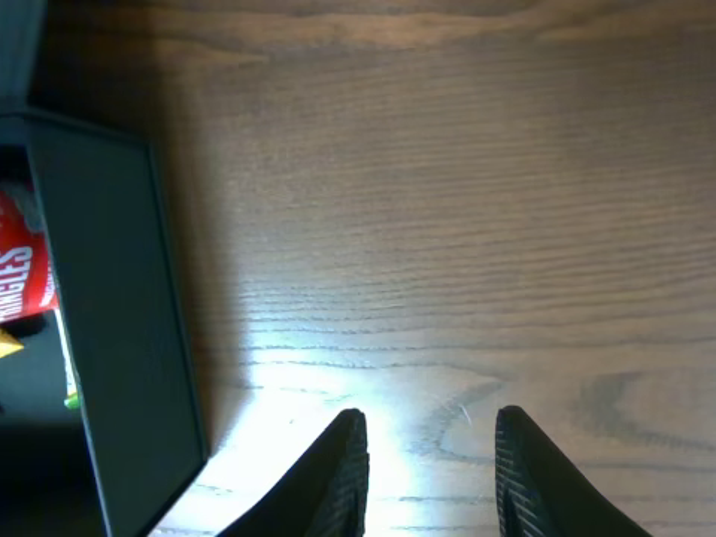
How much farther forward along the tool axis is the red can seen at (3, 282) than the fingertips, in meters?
0.106 meters more.

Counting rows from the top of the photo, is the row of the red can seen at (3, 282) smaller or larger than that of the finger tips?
The row number is smaller for the red can seen at (3, 282).

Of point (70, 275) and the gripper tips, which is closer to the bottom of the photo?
The gripper tips are closer to the bottom edge than point (70, 275).

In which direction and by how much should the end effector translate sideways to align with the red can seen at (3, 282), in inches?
For the red can seen at (3, 282): 6.9 inches left.

